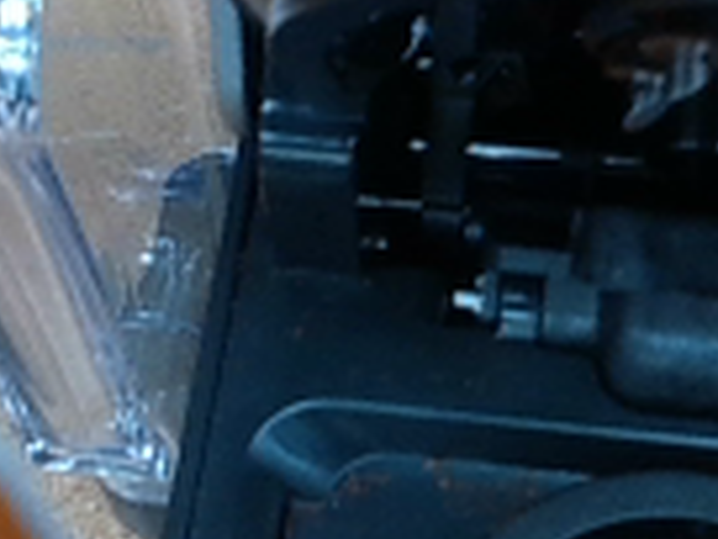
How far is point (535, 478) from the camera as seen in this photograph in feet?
0.634

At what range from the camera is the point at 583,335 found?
0.192m

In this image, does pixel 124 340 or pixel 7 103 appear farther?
pixel 124 340

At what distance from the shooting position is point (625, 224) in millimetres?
165

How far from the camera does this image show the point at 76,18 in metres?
0.243

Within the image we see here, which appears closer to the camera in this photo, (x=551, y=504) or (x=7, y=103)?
(x=551, y=504)

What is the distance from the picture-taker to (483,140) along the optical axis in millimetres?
207

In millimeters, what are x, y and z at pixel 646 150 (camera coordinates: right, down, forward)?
(35, -15, 198)

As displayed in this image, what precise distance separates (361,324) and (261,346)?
0.040 ft

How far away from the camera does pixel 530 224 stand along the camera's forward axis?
0.194 m

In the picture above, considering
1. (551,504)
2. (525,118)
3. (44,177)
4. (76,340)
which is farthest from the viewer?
(76,340)

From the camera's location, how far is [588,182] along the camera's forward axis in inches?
8.08

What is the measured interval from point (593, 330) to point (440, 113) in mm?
34

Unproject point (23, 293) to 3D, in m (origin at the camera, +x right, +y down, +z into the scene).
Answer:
(-0.053, 0.004, 0.260)

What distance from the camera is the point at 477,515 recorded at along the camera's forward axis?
0.191 metres

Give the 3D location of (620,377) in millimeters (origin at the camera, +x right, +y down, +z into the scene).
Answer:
(31, 13, 189)

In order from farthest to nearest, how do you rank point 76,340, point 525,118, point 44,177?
1. point 76,340
2. point 44,177
3. point 525,118

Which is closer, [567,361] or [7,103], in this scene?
[567,361]

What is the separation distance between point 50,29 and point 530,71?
0.233ft

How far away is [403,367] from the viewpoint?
0.629 feet

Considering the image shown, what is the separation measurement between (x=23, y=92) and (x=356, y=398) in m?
0.069

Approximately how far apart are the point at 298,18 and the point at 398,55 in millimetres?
51
